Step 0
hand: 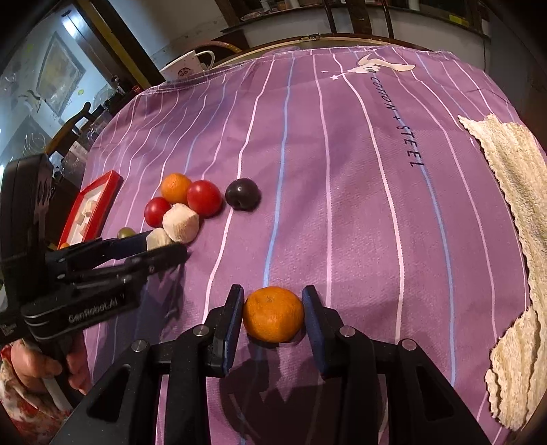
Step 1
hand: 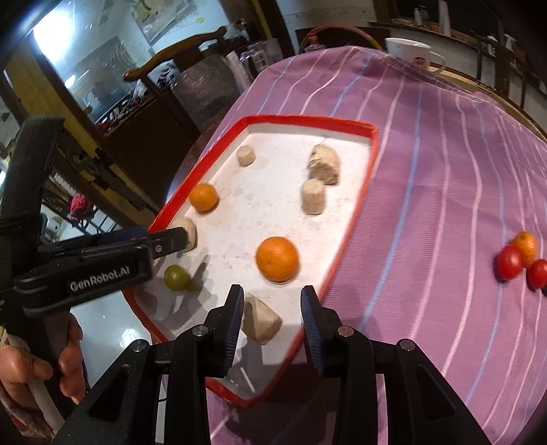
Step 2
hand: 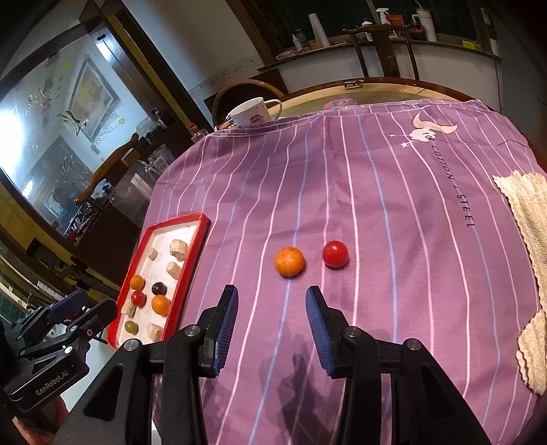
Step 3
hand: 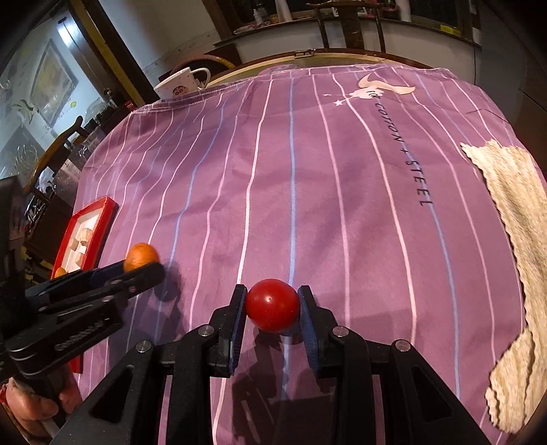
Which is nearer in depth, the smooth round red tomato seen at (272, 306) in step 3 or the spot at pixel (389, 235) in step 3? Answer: the smooth round red tomato seen at (272, 306) in step 3
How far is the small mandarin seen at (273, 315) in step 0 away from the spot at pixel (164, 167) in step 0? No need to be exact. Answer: 253 mm
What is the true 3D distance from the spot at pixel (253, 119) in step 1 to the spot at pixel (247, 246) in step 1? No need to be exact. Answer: 206 mm
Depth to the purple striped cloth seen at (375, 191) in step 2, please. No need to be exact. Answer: 272 mm
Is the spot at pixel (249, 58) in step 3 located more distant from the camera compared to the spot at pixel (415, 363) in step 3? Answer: yes
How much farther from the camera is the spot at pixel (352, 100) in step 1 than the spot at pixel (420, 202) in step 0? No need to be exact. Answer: 125 mm
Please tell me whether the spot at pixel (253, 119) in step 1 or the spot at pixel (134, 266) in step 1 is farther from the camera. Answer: the spot at pixel (253, 119) in step 1
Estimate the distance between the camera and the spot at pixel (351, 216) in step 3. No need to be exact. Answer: 160 mm
